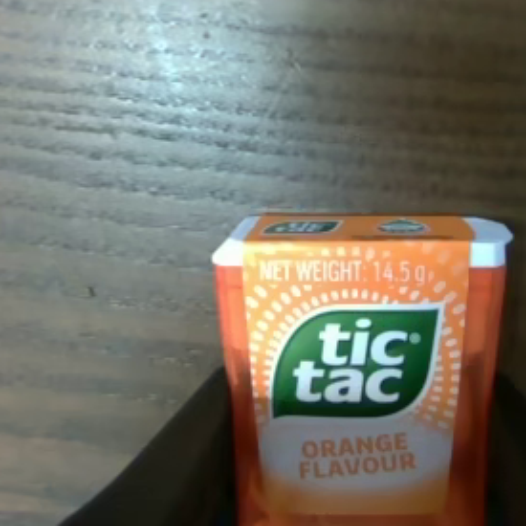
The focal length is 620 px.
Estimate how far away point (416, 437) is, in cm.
7.9
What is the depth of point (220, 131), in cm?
9.0
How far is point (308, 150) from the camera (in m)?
0.090
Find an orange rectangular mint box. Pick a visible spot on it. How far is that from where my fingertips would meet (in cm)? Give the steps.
Where the fingertips would meet: at (349, 413), depth ≈ 9.6 cm
Orange rectangular mint box: at (358, 295), depth ≈ 7.6 cm
Forward = object depth − fingertip depth = 7.6 − 9.6 = -2.0 cm
Right of the fingertips ≈ 0.1 cm
Down from the fingertips ≈ -2.2 cm
Straight-line distance = √(forward² + right² + down²) = √((-2.0)² + 0.1² + (-2.2)²) = 3.0 cm
